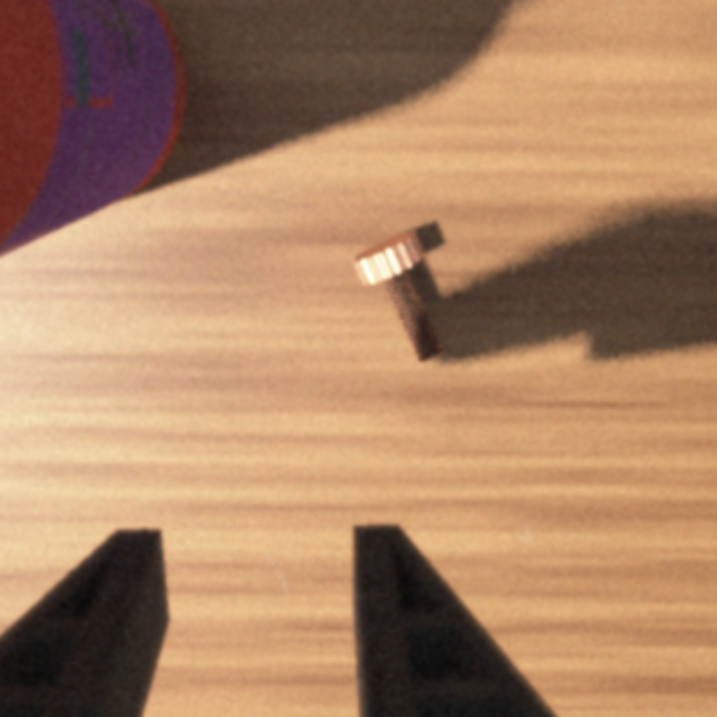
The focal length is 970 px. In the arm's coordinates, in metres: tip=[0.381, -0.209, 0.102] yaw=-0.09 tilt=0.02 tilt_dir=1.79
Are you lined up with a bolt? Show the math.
Bolt: at (400, 288)
Spot straight below the gripper: (286, 392)
Error right in the picture: about 0.025 m
Error up in the picture: about 0.024 m
Picture right, in the arm's axes = (cos(yaw), sin(yaw)) = (cos(-0.09), sin(-0.09)) = (0.996, -0.090)
Picture up, in the arm's axes = (-sin(yaw), cos(yaw)) = (0.090, 0.996)
Move = error right * picture right + error up * picture up = 0.025 * (0.996, -0.090) + 0.024 * (0.090, 0.996) = (0.027, 0.022) m
Target = tip + move = (0.381, -0.209) + (0.027, 0.022) = (0.408, -0.187) m
Length of the move = sqrt(0.027^2 + 0.022^2) = 0.035 m
Lined up (within 0.02 m)? 0.035 >= 0.02, so no
